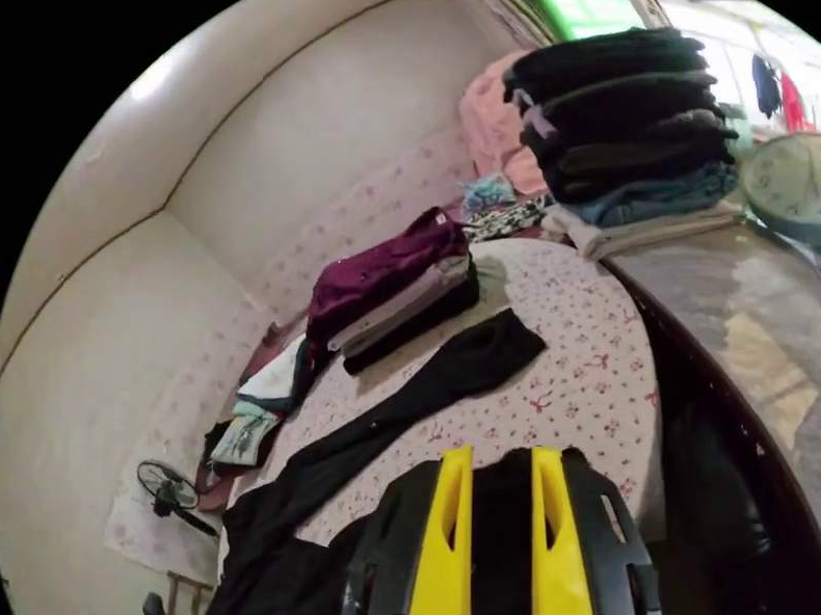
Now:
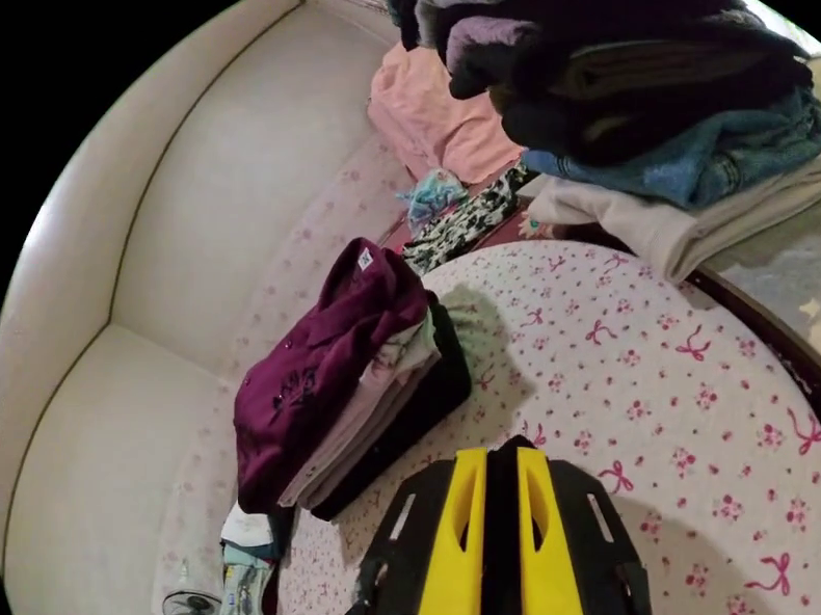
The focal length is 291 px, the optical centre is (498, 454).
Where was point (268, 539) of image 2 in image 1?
[286, 394]
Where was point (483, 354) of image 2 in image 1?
[490, 288]
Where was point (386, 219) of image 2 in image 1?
[441, 199]
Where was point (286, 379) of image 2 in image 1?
[372, 266]
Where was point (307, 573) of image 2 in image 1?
[314, 416]
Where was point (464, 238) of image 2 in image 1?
[500, 231]
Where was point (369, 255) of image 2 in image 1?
[444, 216]
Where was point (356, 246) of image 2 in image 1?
[434, 210]
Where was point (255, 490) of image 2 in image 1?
[327, 321]
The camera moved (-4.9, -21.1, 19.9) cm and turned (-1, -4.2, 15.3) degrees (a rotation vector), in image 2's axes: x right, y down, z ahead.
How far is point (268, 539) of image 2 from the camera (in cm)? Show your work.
Match in image 1: (286, 394)
Lens distortion: too large to triangulate
Depth by eye ≈ 50.9 cm
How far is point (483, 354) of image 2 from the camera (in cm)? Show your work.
Match in image 1: (490, 288)
Lens distortion: too large to triangulate
Depth by eye ≈ 32.0 cm
